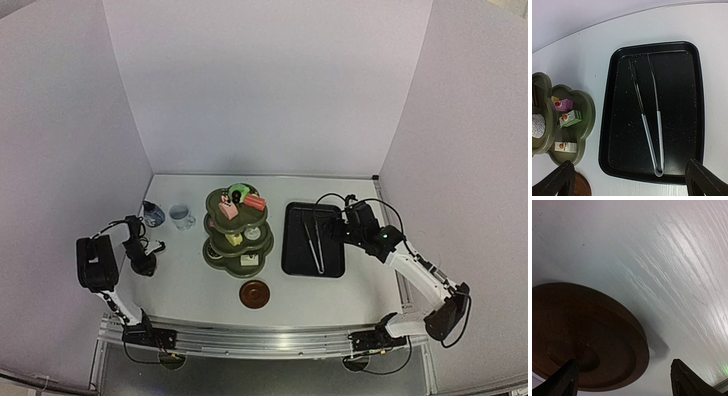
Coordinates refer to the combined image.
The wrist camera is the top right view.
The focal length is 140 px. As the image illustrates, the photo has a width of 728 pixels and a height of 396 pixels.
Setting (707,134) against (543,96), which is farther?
(543,96)

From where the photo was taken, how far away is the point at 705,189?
0.198ft

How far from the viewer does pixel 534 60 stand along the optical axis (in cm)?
61.3

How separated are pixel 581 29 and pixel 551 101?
40.5 centimetres

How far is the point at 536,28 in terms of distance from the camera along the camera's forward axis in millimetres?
498

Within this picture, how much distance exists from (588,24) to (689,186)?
61.6 cm

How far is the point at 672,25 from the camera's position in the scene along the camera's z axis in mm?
384

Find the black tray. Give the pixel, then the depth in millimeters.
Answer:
[679,102], 316 millimeters

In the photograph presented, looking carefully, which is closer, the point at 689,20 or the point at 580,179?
the point at 580,179

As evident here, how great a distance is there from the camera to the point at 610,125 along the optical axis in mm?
358

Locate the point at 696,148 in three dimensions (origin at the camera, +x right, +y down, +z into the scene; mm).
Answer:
(145, 111, 271)

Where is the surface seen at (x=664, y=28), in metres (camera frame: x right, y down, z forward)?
(0.106, -0.214, 0.390)

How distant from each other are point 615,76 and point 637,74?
62 mm

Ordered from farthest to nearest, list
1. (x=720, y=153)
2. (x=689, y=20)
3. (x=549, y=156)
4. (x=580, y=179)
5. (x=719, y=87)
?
1. (x=549, y=156)
2. (x=689, y=20)
3. (x=580, y=179)
4. (x=719, y=87)
5. (x=720, y=153)

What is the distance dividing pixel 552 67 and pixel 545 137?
0.372 metres

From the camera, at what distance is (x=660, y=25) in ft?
1.307

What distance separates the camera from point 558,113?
0.403 m

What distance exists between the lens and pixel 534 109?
29.9 cm

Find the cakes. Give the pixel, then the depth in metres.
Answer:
(535, 125), 0.249 metres
